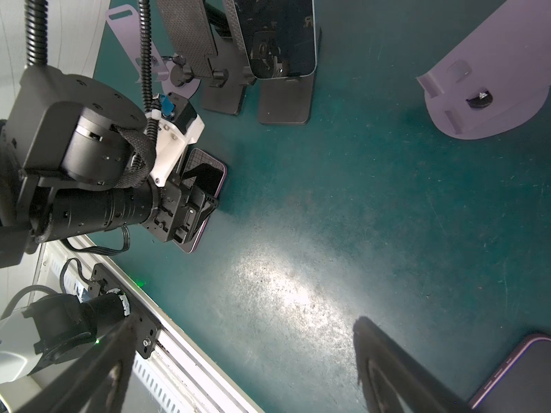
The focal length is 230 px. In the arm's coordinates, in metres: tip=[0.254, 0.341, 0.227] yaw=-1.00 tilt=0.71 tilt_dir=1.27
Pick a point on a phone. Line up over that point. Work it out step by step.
Phone: at (278, 24)
Spot straight below the gripper: (327, 253)
Error right in the image: about -0.021 m
Error up in the image: about 0.204 m
Image right, in the arm's axes = (cos(yaw), sin(yaw)) = (cos(-1.00), sin(-1.00)) = (0.540, -0.841)
Image up, in the arm's axes = (-sin(yaw), cos(yaw)) = (0.841, 0.540)
Move = error right * image right + error up * image up = -0.021 * (0.540, -0.841) + 0.204 * (0.841, 0.540) = (0.160, 0.128) m
Goal = tip + move = (0.254, 0.341) + (0.160, 0.128) = (0.414, 0.469) m
Length of the move = sqrt(0.160^2 + 0.128^2) = 0.205 m
Lined up to begin with (within 0.02 m)? 0.205 >= 0.02, so no
